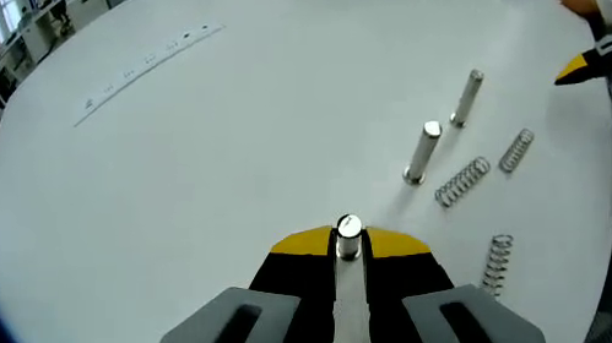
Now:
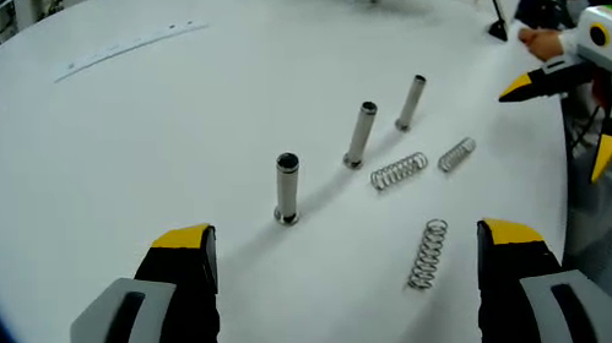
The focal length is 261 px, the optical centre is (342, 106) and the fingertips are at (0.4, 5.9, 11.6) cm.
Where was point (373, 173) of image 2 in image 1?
[437, 190]
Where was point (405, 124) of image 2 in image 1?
[461, 120]
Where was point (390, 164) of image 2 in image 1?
[453, 177]
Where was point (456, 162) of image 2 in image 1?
[517, 159]
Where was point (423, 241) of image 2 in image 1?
[490, 258]
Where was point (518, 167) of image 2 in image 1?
[574, 154]
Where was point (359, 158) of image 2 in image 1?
[421, 173]
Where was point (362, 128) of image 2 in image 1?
[424, 148]
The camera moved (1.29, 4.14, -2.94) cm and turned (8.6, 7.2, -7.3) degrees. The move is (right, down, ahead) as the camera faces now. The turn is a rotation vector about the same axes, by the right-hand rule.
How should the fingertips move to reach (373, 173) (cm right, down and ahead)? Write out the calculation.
In image 1: (437, 190)
Lens distortion: too large to triangulate
Depth by eye ≈ 20.2 cm
Right of the camera = (x − centre x) × depth / focal length = (373 − 342) × 20.2 / 261 = 2.4 cm
Down from the camera = (y − centre y) × depth / focal length = (173 − 106) × 20.2 / 261 = 5.2 cm
Offset = (right, down, depth) − fingertips = (2.4, 5.2, 20.2) − (0.4, 5.9, 11.6) = (2.0, -0.7, 8.6) cm
Between the fingers? no
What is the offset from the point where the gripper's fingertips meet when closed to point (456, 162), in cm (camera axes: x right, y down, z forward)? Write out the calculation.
In image 1: (517, 159)
Lens distortion: too large to triangulate
Depth by eye ≈ 22.5 cm
Right of the camera ≈ 10.7 cm
Down from the camera ≈ 5.3 cm
Offset = (right, down, depth) − fingertips = (10.7, 5.3, 22.5) − (0.4, 5.9, 11.6) = (10.3, -0.6, 10.9) cm
Between the fingers? no
